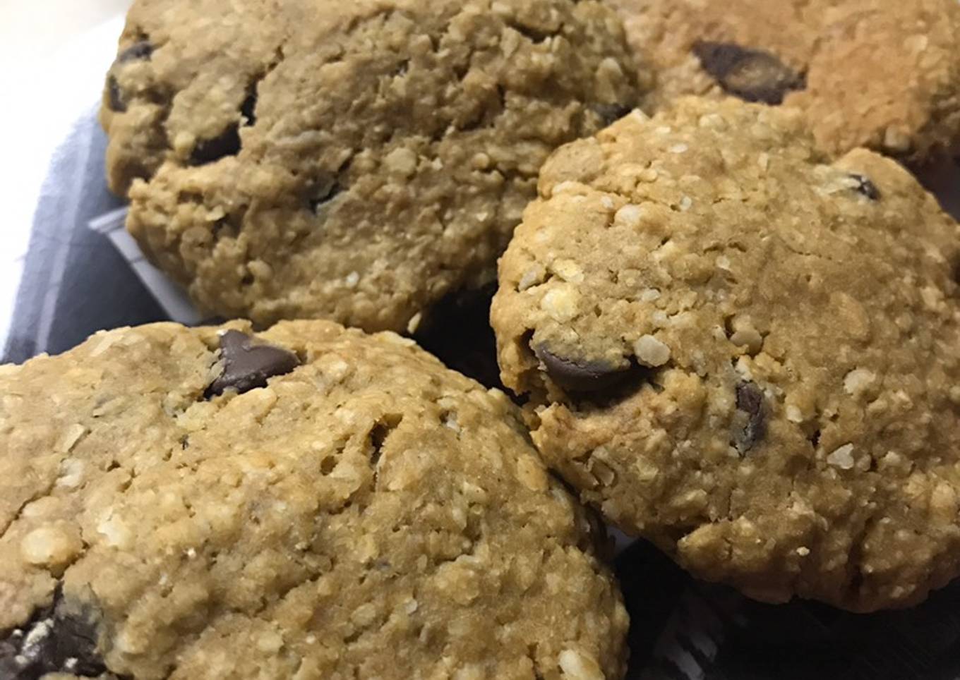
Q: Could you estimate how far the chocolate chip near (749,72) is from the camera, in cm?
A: It's roughly 18.0 centimetres from the lens.
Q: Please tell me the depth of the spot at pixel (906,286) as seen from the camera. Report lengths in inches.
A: That's 6.3 inches.
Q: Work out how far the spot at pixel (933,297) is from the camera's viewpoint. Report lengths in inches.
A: I'd estimate 6.4 inches.
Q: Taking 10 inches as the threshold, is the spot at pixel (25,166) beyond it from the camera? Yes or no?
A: No.
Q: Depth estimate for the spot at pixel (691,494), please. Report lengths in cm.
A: The depth is 14.8 centimetres.
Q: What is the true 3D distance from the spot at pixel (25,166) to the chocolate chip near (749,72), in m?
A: roughly 0.099 metres
